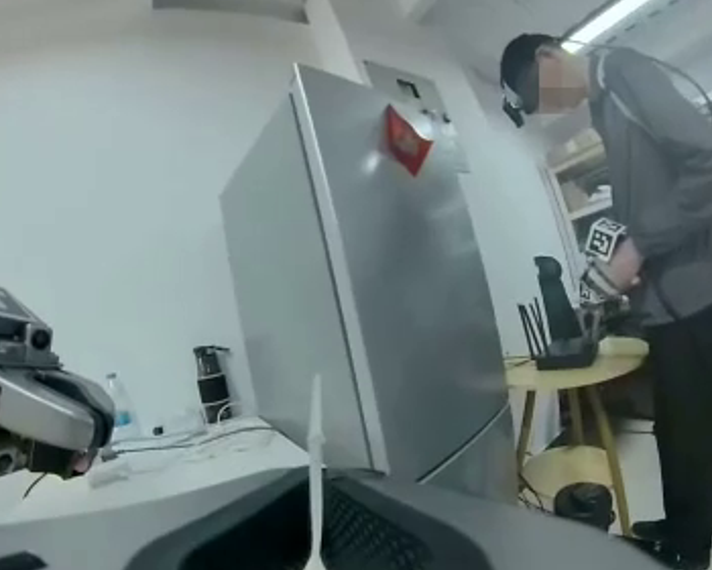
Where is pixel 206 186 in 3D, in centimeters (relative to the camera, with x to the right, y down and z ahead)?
(-54.6, -38.0, 104.6)

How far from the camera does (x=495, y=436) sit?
0.70 m

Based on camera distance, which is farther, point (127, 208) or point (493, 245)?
point (493, 245)

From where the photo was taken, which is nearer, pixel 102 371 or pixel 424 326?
pixel 424 326

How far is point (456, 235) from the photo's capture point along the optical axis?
76.5 centimetres

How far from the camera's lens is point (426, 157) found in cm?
76.3

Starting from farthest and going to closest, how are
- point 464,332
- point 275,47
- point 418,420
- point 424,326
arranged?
point 275,47
point 464,332
point 424,326
point 418,420

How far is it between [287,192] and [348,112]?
0.689 ft

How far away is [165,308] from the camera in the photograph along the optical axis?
882 millimetres

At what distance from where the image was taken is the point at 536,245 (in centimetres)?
189.7

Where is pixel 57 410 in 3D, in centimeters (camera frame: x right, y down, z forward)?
(-17.8, 7.1, 12.4)

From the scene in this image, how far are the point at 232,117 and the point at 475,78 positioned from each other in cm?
209.2

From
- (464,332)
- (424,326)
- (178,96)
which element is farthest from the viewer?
(178,96)

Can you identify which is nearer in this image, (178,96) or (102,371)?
(102,371)

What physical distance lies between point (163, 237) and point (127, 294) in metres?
0.23

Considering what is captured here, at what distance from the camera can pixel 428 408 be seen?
21.56 inches

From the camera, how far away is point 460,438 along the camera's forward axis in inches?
23.62

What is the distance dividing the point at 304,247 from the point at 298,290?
0.301 ft

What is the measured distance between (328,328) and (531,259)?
158.8 cm

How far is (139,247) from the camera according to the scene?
2.885 ft

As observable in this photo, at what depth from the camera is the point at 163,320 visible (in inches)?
34.28

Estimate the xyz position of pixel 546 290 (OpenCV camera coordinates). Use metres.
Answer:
(1.209, 0.011, 1.829)

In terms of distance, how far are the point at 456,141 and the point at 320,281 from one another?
1.33 m
